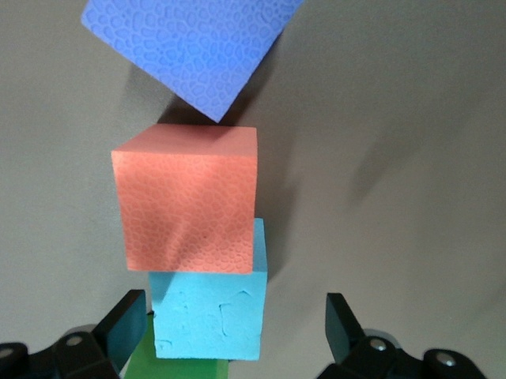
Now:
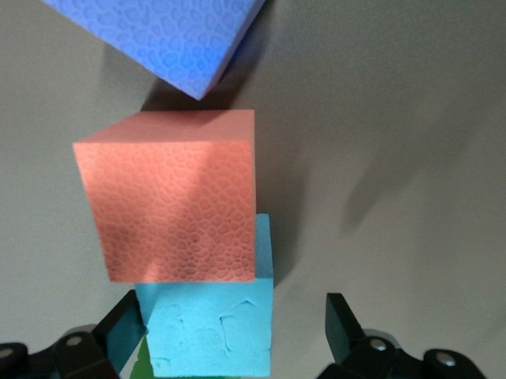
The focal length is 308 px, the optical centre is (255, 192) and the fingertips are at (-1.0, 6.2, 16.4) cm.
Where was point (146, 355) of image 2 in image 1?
[151, 338]
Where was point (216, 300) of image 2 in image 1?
[217, 289]
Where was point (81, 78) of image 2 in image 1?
[107, 91]
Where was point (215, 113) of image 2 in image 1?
[224, 129]
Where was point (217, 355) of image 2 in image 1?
[213, 339]
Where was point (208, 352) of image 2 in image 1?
[206, 336]
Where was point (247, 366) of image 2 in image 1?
[239, 350]
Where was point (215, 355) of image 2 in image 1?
[212, 339]
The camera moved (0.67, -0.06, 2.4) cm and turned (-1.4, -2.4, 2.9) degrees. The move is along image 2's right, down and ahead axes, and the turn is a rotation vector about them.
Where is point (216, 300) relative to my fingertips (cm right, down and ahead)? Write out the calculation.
Match in image 1: (217, 289)
Lens distortion: small
Corrected for the turn = (217, 289) rotated by (1.4, 2.4, -2.9) degrees = (235, 282)
Parallax in x = 235 − 216 = 19 px
Pixels from centre = 235 − 255 = -20 px
Depth = (focal length × move right − pixels from centre × move ahead) / parallax = (308 × 0.67 − (-20) × 2.4) / 19 = (206.36 − (-48)) / 19 = 254.36 / 19 = 13.4 cm
Right of the camera = (x − centre x) × depth / focal length = (216 − 255) × 13.4 / 308 = -1.7 cm
Down from the camera = (y − centre y) × depth / focal length = (300 − 192) × 13.4 / 308 = 4.7 cm
From the fingertips = (right, down, depth) − fingertips = (-1.7, 4.7, 13.4) − (-1.0, 6.2, 16.4) = (-0.7, -1.5, -3.0) cm
Is that point where the fingertips would close? maybe
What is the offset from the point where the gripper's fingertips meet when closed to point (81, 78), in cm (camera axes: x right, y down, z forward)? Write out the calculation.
Match in image 1: (107, 91)
Lens distortion: small
Corrected for the turn = (107, 91) rotated by (1.4, 2.4, -2.9) degrees = (116, 92)
Parallax in x = 116 − 81 = 35 px
Pixels from centre = 116 − 255 = -139 px
Depth = (focal length × move right − pixels from centre × move ahead) / parallax = (308 × 0.67 − (-139) × 2.4) / 35 = (206.36 − (-333.6)) / 35 = 539.96 / 35 = 15.4 cm
Right of the camera = (x − centre x) × depth / focal length = (81 − 255) × 15.4 / 308 = -8.7 cm
Down from the camera = (y − centre y) × depth / focal length = (78 − 192) × 15.4 / 308 = -5.7 cm
From the fingertips = (right, down, depth) − fingertips = (-8.7, -5.7, 15.4) − (-1.0, 6.2, 16.4) = (-7.7, -11.9, -1.0) cm
Is that point where the fingertips would close? no
